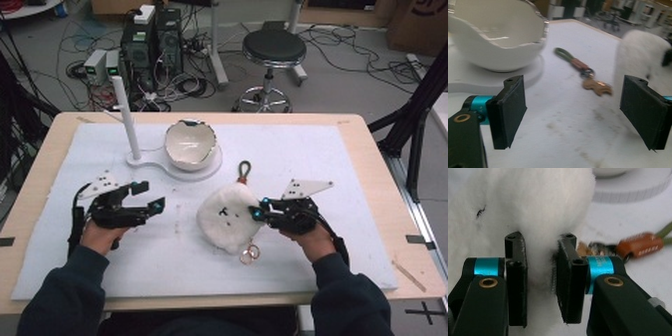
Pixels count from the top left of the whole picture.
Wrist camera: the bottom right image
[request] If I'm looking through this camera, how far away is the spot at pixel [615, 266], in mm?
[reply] 93mm
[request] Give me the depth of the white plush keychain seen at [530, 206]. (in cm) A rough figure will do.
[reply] 10cm
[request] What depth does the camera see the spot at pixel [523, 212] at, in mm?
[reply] 103mm
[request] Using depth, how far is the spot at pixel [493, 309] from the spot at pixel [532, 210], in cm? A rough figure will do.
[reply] 6cm
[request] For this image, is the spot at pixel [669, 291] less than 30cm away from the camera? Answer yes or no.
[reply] Yes
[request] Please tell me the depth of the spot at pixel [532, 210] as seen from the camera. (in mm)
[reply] 102mm
